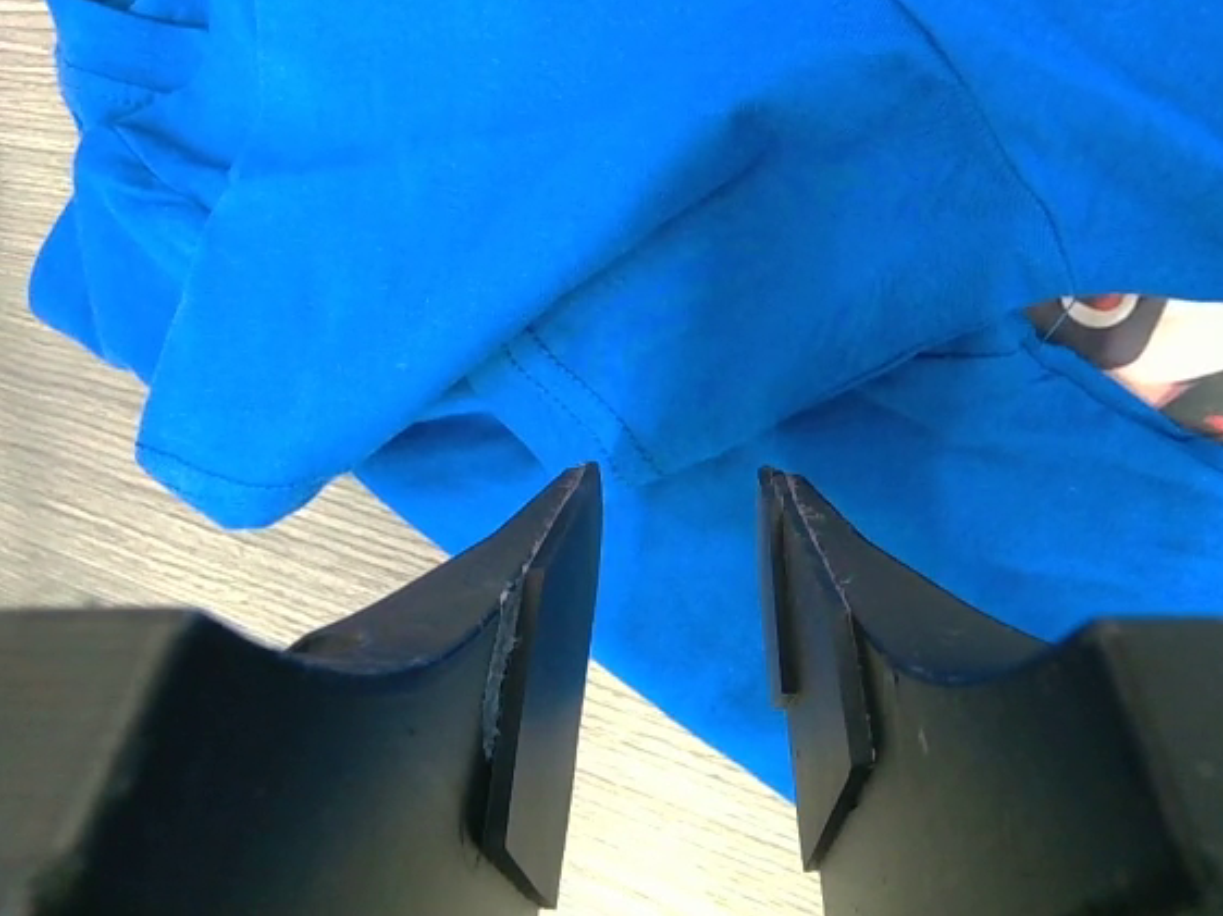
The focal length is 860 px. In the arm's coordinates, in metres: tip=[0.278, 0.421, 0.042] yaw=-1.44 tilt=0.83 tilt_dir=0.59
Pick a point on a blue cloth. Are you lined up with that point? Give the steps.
Blue cloth: at (684, 181)
Spot straight below the gripper: (716, 479)
Offset right in the image ~ 0.005 m (as if seen from straight overhead; perspective puts the point's pixel left of the landing spot)
Offset up in the image ~ 0.053 m
Image right, in the arm's axes = (cos(yaw), sin(yaw)) = (cos(-1.44), sin(-1.44)) = (0.130, -0.991)
Image up, in the arm's axes = (-sin(yaw), cos(yaw)) = (0.991, 0.130)
Move = offset right * image right + offset up * image up = 0.005 * (0.130, -0.991) + 0.053 * (0.991, 0.130) = (0.053, 0.002) m
Target = tip + move = (0.278, 0.421) + (0.053, 0.002) = (0.331, 0.423) m
Distance to move = sqrt(0.053**2 + 0.002**2) = 0.053 m
Lined up (within 0.02 m)? 0.053 >= 0.02, so no
